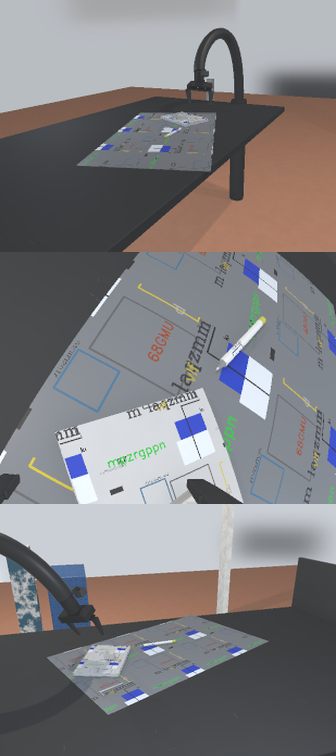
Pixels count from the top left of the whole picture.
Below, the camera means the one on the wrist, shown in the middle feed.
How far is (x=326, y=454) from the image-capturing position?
30.4 centimetres

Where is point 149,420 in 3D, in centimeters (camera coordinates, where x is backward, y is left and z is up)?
(-20.2, 1.5, -3.4)

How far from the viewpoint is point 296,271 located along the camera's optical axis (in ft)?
1.596

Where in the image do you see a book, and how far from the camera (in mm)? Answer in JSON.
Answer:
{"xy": [146, 472], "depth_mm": 184}

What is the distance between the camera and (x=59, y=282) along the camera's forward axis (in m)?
0.234

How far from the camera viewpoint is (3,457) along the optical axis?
152 millimetres

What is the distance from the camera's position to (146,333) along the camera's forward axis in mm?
248

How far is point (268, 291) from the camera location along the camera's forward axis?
383 mm

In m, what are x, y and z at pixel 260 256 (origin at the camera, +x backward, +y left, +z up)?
(-0.431, -0.188, 0.231)

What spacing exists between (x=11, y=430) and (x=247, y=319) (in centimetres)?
30.3

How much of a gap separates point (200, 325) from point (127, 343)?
94 mm

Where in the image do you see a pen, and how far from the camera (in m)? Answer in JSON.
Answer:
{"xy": [241, 343], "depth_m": 0.285}

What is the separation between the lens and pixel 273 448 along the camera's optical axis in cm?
26.2

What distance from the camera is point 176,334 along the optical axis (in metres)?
0.263
